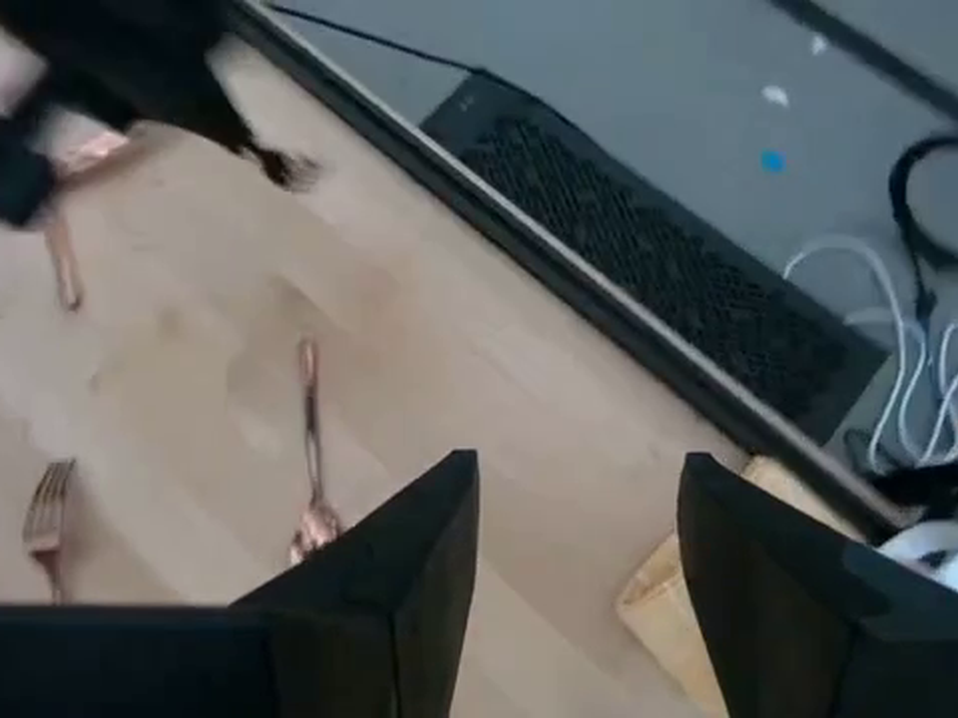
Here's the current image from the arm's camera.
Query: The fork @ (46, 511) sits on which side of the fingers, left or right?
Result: left
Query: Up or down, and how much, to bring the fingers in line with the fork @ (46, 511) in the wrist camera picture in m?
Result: down by 0.174
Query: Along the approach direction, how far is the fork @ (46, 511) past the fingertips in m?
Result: 0.249
